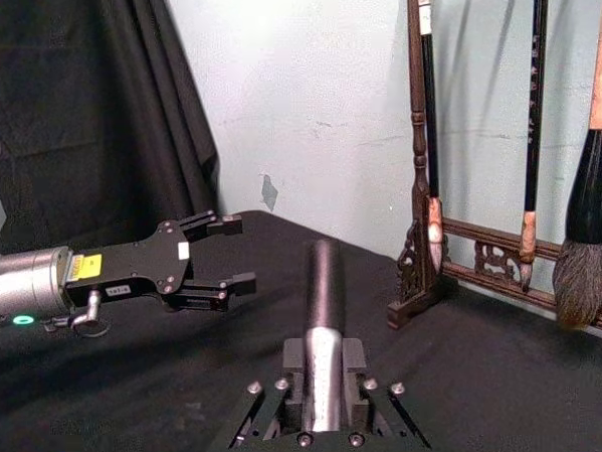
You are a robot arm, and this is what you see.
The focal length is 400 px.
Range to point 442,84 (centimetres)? Approximately 39.3 centimetres
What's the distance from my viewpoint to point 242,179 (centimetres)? Approximately 89.0 centimetres
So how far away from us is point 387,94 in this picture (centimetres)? Approximately 46.6 centimetres
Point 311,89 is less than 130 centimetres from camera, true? Yes
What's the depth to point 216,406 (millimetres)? Approximately 344 millimetres
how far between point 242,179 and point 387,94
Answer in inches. Approximately 19.1 inches
